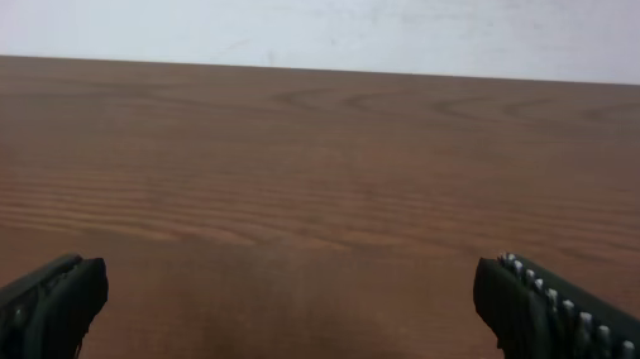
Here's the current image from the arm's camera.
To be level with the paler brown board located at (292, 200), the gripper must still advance 235 mm.
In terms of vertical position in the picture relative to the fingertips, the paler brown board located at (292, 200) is further up.
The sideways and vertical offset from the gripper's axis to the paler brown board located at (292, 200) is 1 mm left and 145 mm down.
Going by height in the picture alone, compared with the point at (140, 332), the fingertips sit higher.
